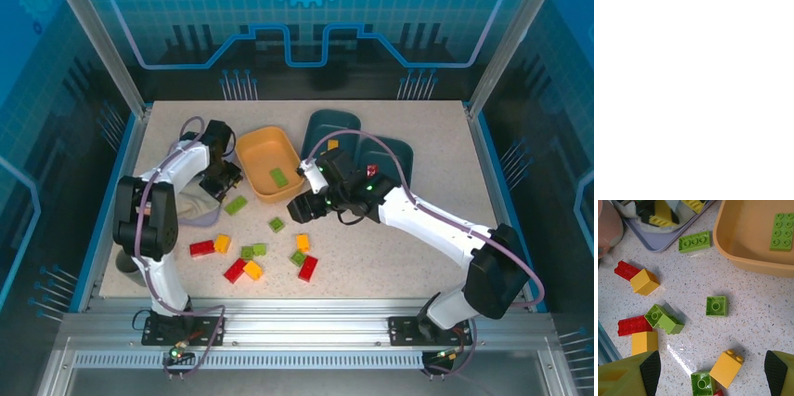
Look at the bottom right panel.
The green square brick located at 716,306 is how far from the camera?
Approximately 10.2 inches.
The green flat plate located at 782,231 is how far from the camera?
Approximately 10.1 inches.
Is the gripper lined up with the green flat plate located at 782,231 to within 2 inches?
No.
